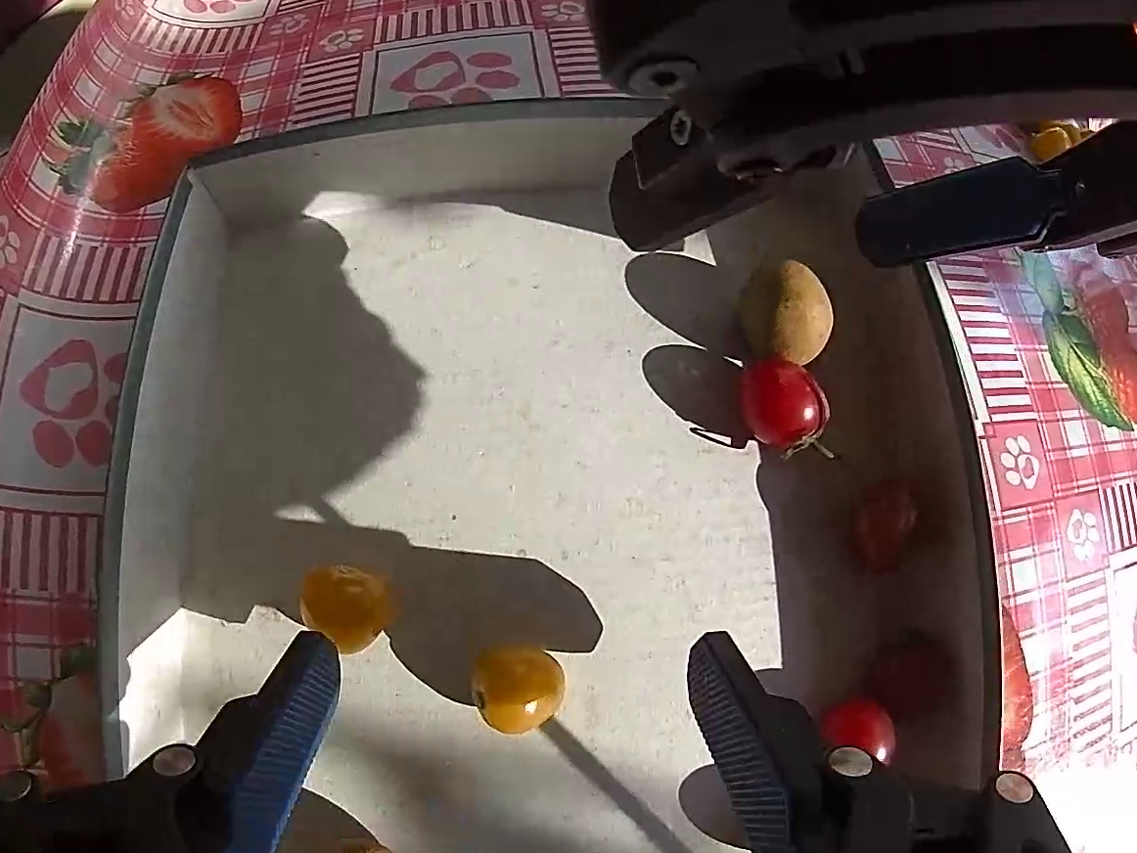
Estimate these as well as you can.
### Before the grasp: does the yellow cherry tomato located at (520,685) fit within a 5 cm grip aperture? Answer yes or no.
yes

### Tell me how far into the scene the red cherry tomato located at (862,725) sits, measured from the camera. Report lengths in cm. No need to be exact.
12 cm

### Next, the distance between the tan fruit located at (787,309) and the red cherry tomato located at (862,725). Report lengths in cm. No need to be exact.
10 cm

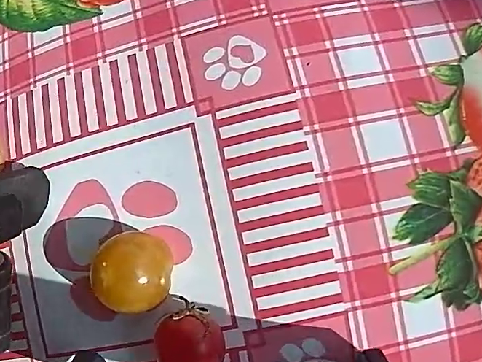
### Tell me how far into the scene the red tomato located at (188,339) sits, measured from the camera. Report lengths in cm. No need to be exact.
12 cm

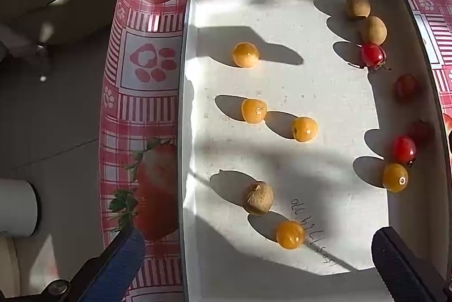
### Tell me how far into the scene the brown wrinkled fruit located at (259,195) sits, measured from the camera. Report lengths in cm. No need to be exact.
20 cm

